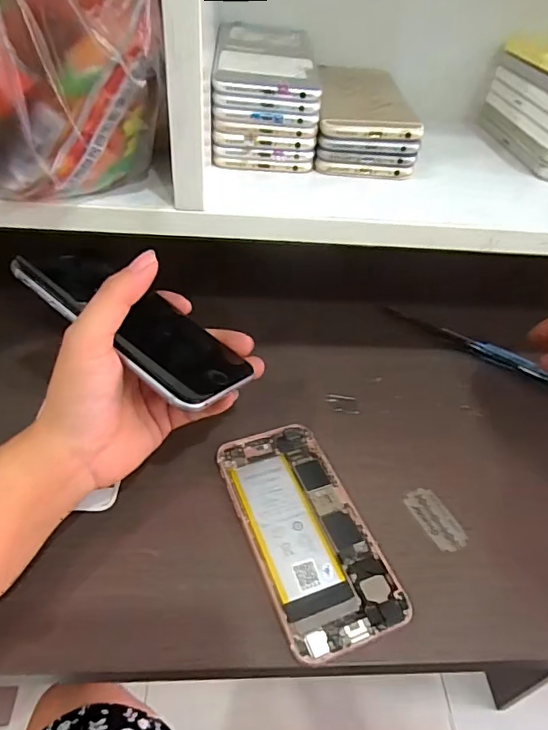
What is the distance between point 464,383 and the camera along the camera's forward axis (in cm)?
38.7

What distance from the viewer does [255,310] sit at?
0.434m

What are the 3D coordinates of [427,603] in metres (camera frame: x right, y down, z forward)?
(0.081, 0.126, 0.260)

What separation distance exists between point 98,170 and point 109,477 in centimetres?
16.1

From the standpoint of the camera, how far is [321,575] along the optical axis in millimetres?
265

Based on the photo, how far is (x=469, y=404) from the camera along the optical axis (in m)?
0.374

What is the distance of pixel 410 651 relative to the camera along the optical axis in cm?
24.6

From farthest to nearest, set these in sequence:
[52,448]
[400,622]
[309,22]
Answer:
1. [309,22]
2. [400,622]
3. [52,448]

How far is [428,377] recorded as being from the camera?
38.9 centimetres

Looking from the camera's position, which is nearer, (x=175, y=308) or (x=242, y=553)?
(x=242, y=553)

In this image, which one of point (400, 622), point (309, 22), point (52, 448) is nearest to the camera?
point (52, 448)

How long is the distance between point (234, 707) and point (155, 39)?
108.0 cm

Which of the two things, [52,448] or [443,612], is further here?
[443,612]

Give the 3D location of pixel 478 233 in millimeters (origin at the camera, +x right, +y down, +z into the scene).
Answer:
(122, -78, 293)

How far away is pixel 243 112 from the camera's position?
296 millimetres

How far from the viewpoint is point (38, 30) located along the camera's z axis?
0.209 meters

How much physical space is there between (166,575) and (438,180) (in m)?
0.307

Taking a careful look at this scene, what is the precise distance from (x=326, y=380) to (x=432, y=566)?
0.495 ft

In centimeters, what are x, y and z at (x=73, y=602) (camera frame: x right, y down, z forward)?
(-10.3, 12.2, 25.4)

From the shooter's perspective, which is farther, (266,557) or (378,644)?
(266,557)

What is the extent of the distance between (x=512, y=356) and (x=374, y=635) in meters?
0.253

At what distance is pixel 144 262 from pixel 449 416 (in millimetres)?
247

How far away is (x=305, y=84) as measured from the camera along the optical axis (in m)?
0.301
